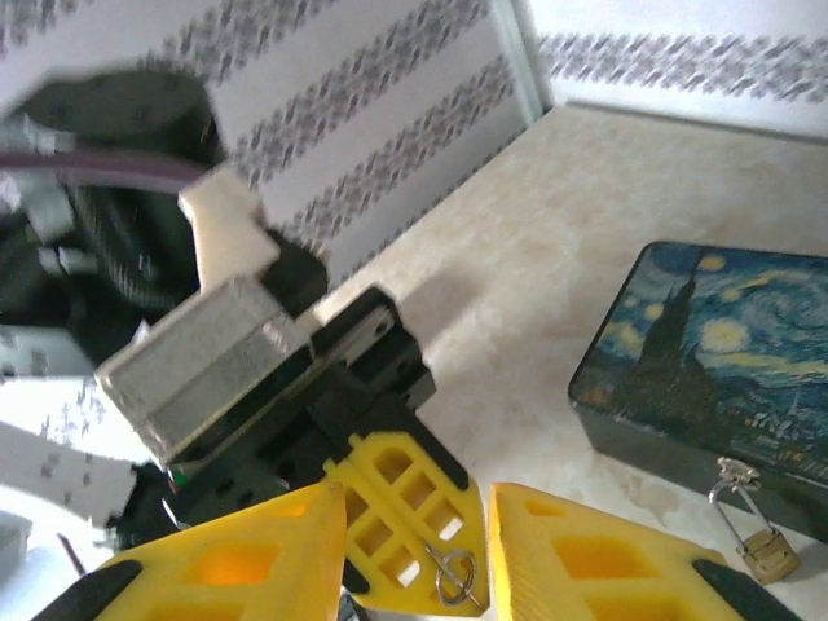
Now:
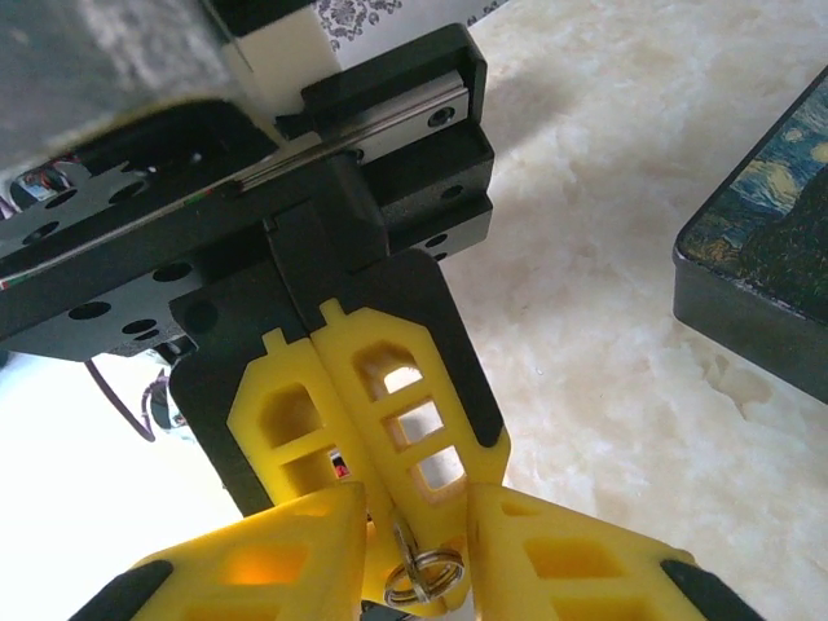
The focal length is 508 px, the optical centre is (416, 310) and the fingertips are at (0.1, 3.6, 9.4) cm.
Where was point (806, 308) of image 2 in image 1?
[666, 428]
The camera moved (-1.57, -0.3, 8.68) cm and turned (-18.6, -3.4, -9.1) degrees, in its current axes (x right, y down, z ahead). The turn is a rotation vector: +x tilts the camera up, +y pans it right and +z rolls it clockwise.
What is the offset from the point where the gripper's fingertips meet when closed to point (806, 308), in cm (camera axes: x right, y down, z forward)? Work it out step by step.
Same point in image 1: (666, 428)
Lens distortion: small
Without the rotation = (666, 428) rotated by (18.6, 3.4, 9.1) degrees = (686, 303)
Shift in x = 686 - 806 = -120 px
Pixels from centre = 686 - 416 = 270 px
Depth = (focal length * move right - pixels from centre * move ahead) / shift = (508 * (-1.57) - 270 * 8.68) / (-120) = (-797.56 - 2343.6) / (-120) = -3141.16 / (-120) = 26.2 cm
Right of the camera ≈ 20.4 cm
Down from the camera ≈ -0.1 cm
From the fingertips = (right, down, depth) - fingertips = (20.4, -0.1, 26.2) - (0.1, 3.6, 9.4) = (20.3, -3.7, 16.8) cm
Is that point where the fingertips would close? no
